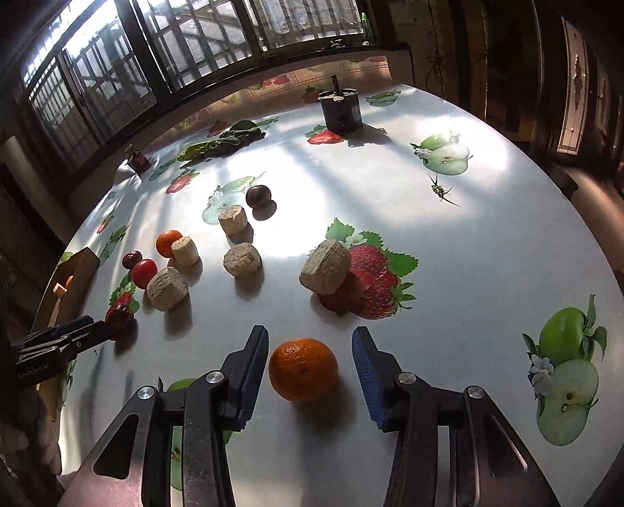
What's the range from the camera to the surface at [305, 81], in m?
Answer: 0.463 m
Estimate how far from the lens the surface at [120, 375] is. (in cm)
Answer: 15.9 cm
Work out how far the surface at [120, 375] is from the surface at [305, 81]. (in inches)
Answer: 26.3 in
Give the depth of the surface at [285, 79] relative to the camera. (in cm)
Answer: 45.9 cm
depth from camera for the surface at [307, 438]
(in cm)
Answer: 10.9 cm
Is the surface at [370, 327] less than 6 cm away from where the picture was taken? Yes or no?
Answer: no
